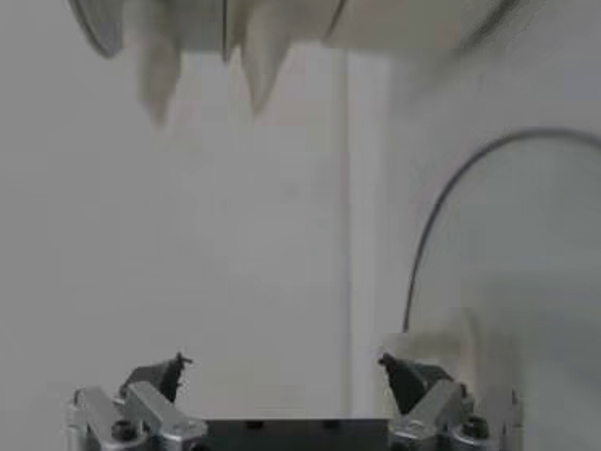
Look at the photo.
(1) Which one is farther, camera-wise: the spot at pixel (470,341) or the spot at pixel (31,214)?
Solution: The spot at pixel (31,214).
(2) Straight-line distance, the spot at pixel (470,341) to the handle at (451,345)?
Solution: 2.8 cm.
(3) distance camera the handle at (451,345)
Solution: 35.1 cm.
(4) Is the spot at pixel (593,419) less than 10 cm out from the lens?
Solution: No.
(5) Tell me how far it is between the spot at pixel (593,419) and the spot at pixel (580,328).
Solution: 3.6 cm.
